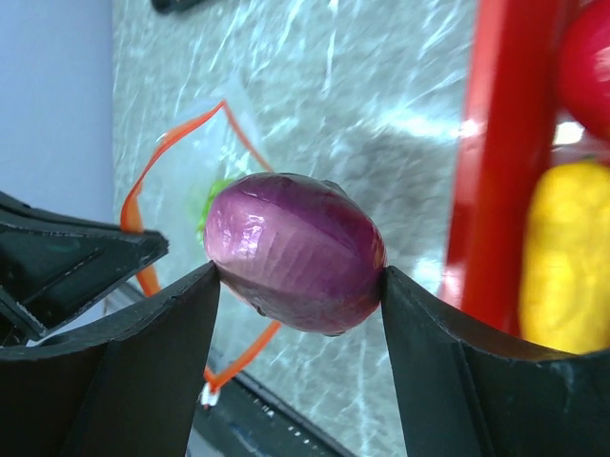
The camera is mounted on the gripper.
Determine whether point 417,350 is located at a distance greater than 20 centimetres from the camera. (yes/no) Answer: no
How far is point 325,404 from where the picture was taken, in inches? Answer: 15.1 inches
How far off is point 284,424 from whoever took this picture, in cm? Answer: 42.7 centimetres
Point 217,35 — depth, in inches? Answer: 17.6 inches
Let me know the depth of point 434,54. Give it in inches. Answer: 10.8 inches
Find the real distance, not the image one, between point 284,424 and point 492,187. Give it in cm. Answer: 36.1 centimetres
